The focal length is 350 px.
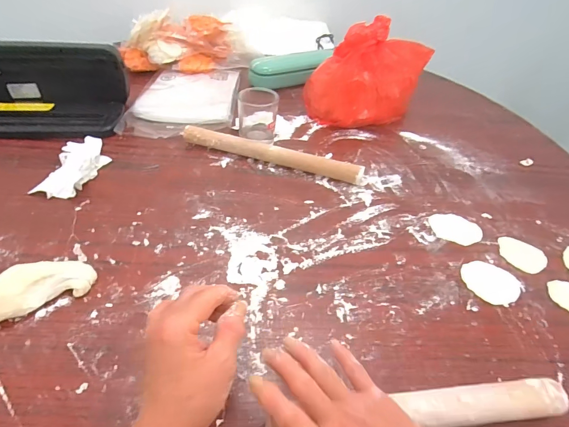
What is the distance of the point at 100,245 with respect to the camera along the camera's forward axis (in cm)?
40.9

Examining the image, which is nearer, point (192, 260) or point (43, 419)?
point (43, 419)

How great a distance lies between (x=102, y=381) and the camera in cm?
29.9

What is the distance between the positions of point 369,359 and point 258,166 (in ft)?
1.08

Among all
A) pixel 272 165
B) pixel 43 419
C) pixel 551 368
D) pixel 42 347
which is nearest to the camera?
pixel 43 419

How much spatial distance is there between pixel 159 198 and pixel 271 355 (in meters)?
0.29

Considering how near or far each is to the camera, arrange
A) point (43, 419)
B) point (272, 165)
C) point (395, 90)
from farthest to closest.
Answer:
point (395, 90)
point (272, 165)
point (43, 419)

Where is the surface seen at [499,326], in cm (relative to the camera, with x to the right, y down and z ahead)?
(22.9, 12.0, 38.3)

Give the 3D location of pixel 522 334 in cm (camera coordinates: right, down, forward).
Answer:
(24.9, 12.7, 37.7)

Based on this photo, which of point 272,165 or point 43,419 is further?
point 272,165

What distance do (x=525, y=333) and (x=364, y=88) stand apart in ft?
1.45

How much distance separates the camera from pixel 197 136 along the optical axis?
0.57 metres

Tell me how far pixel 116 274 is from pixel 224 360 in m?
0.20

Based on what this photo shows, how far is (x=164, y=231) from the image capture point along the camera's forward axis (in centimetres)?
43.4

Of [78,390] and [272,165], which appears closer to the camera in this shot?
[78,390]

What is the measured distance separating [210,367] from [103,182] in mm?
367

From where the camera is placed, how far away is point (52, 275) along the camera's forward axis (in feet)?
1.13

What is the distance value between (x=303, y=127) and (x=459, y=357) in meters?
0.46

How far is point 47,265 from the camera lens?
1.142ft

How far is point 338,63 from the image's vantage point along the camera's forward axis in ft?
2.09

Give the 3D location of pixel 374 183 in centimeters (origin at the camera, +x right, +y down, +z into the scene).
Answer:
(13.9, -4.6, 54.7)

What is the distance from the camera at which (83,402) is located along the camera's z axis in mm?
286

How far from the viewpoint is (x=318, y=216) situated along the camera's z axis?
1.578 ft
